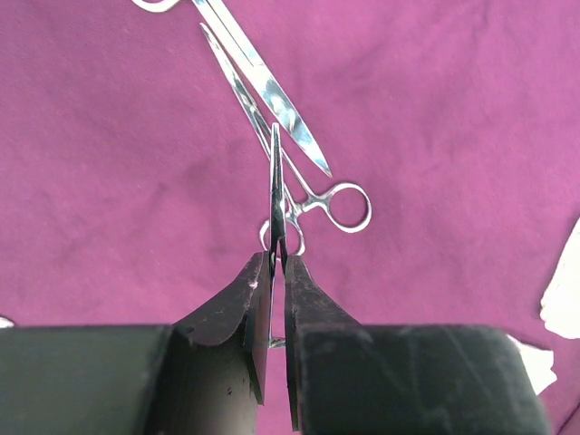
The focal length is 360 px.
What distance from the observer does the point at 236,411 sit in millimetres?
67

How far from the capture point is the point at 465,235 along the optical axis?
0.657 feet

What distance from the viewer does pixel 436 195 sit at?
0.192 meters

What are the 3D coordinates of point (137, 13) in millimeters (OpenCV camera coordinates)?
(-70, -95, 159)

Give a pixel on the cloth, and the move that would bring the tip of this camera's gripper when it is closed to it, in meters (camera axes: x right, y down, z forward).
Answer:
(436, 109), offset (0.077, -0.073, 0.026)

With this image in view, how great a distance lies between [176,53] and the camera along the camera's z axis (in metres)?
0.165

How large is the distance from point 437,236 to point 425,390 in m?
0.184

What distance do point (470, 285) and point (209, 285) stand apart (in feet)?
0.513

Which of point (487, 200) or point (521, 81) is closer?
point (521, 81)

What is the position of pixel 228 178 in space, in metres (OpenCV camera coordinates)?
(-0.034, -0.023, 0.187)

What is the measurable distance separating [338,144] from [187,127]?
0.077 m

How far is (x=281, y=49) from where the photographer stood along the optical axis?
6.49 inches

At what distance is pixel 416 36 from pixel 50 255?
22.5 cm

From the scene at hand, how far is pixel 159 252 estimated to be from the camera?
201 mm

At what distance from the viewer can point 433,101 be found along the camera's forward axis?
0.571 ft

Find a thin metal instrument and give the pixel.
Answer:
[275, 186]

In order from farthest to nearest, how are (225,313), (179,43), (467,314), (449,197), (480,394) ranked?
(467,314) → (449,197) → (179,43) → (225,313) → (480,394)

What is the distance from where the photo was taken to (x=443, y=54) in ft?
0.547

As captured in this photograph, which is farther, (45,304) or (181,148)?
(45,304)
